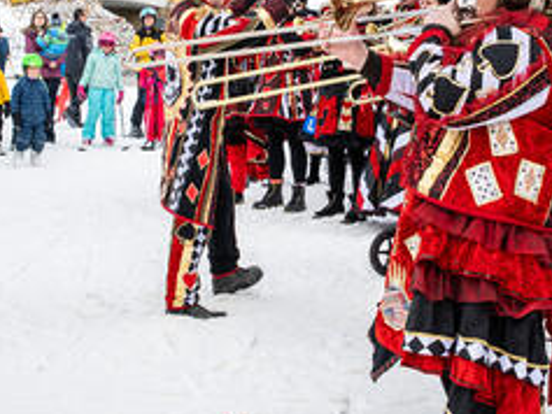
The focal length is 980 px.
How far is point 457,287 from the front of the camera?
3.07 metres

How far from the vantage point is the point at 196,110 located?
570 centimetres

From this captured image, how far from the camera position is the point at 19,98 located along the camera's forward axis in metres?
13.2

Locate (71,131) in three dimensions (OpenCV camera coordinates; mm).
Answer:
(-3700, -1374, 17576)

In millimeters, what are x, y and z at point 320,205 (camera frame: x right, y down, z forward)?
(445, -21, 9927)

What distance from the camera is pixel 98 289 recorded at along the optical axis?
652 centimetres

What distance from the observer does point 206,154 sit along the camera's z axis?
572 cm

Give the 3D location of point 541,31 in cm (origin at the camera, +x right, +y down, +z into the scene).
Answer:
(81, -54, 294)

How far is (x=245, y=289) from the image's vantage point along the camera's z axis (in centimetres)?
650

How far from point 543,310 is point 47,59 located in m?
13.8

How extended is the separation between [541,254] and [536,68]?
566 mm

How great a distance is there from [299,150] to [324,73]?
4.80ft

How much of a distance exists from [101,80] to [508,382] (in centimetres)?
1254

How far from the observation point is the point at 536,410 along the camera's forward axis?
3.09 metres

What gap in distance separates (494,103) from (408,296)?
69cm

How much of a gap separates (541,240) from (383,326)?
1.98ft

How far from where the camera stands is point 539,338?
122 inches

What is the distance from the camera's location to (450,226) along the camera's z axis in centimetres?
303
